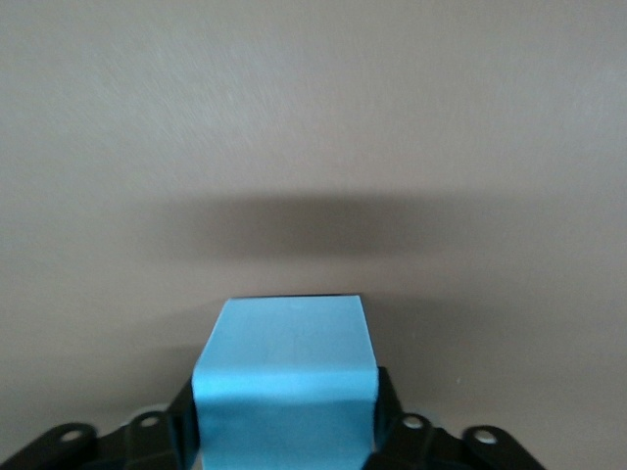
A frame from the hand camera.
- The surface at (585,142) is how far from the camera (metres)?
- 0.170 m or so.
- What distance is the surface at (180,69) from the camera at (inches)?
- Roughly 6.0 in from the viewpoint.
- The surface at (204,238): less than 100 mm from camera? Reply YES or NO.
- NO
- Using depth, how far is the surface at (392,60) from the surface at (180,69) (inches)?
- Just about 3.4 in.
